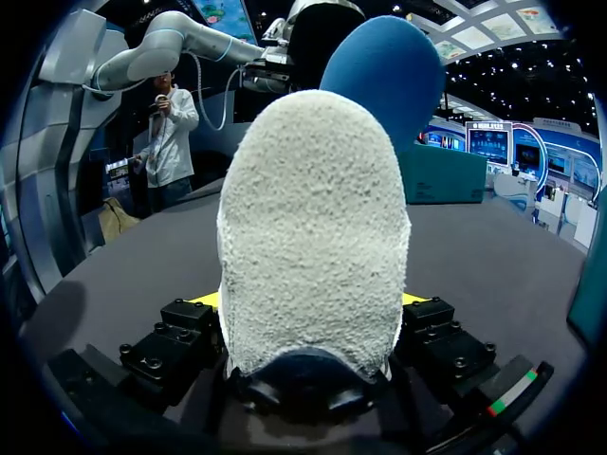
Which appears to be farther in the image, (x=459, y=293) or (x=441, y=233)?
(x=441, y=233)

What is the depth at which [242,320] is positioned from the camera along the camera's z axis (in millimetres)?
53

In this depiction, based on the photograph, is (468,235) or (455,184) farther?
(455,184)

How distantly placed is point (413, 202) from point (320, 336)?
44.2 centimetres

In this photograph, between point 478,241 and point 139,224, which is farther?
point 139,224

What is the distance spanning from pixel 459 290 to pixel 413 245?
10.0cm

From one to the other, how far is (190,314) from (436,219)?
0.391 metres

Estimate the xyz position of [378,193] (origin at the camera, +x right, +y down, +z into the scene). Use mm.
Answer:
(21, -7, 56)

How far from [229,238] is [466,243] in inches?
12.16

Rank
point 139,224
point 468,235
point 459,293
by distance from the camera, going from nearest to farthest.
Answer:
point 459,293 → point 468,235 → point 139,224

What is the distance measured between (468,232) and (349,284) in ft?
1.088

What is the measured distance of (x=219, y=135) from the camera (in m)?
2.295

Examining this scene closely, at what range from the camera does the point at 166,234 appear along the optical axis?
0.905 feet

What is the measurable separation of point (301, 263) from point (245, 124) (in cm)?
267.1

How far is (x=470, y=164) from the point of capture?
1.286 feet

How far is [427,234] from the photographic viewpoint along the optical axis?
266 millimetres

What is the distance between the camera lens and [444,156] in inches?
15.00

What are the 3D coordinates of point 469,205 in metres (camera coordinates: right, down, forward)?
(0.439, -0.036, 0.416)

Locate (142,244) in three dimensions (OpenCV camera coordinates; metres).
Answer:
(-0.263, 0.041, 0.239)

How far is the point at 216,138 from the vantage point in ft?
7.558

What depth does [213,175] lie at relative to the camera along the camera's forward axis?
95.38 inches

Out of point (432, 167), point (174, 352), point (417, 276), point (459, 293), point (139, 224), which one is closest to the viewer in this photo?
point (174, 352)

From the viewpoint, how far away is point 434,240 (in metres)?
0.246
